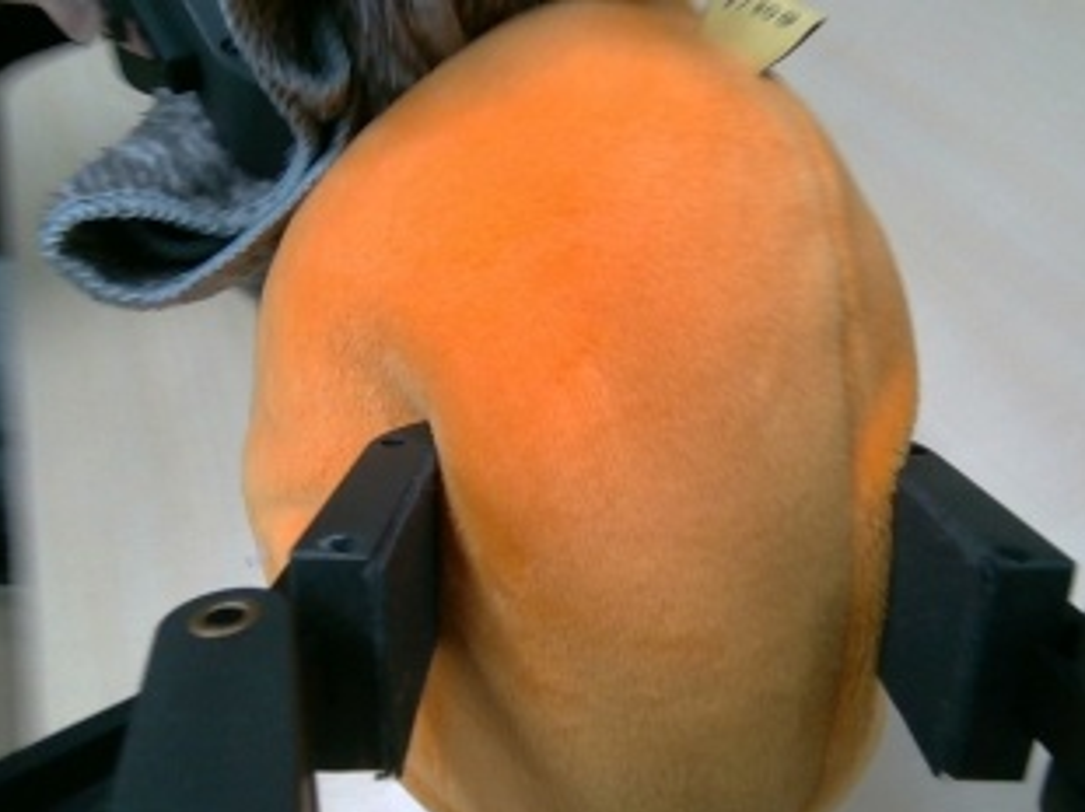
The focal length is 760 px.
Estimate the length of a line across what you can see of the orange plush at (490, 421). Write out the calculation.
Physical span ≈ 8.6 cm
Edge pixels: (253, 421), (911, 421)
Span in the image = 911 − 253 = 658 px
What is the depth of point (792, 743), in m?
0.078
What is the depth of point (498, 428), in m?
0.078
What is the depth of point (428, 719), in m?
0.092
